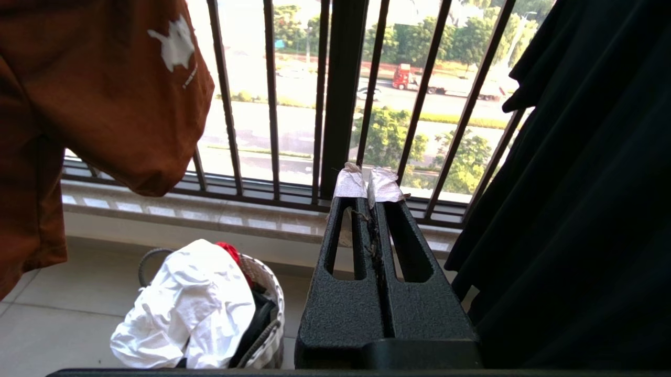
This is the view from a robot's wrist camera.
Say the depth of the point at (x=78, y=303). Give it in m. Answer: 1.175 m.
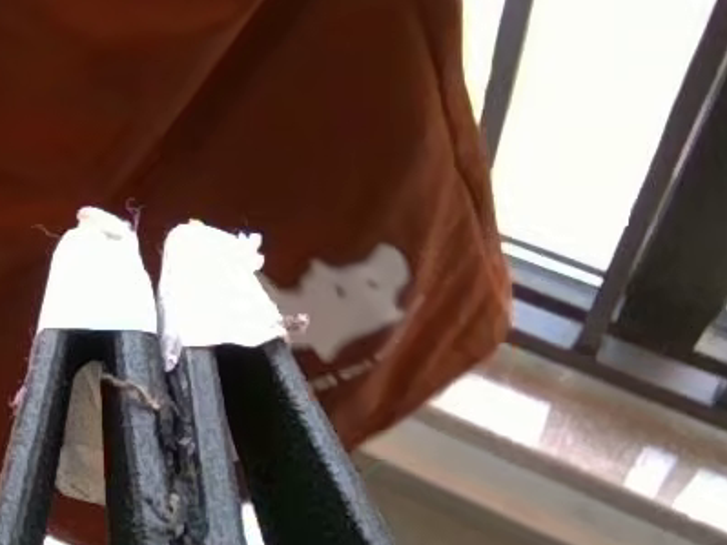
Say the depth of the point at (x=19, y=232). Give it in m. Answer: 0.370 m.
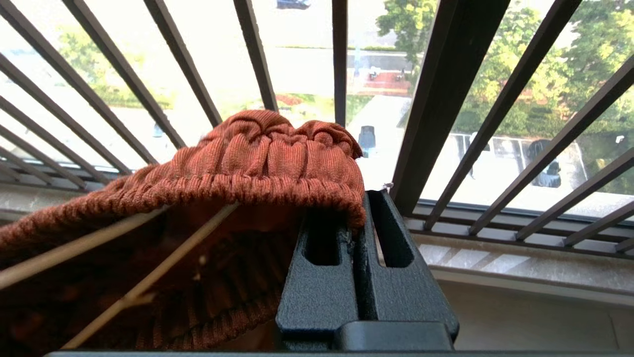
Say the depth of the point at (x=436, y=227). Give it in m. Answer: 0.958 m.
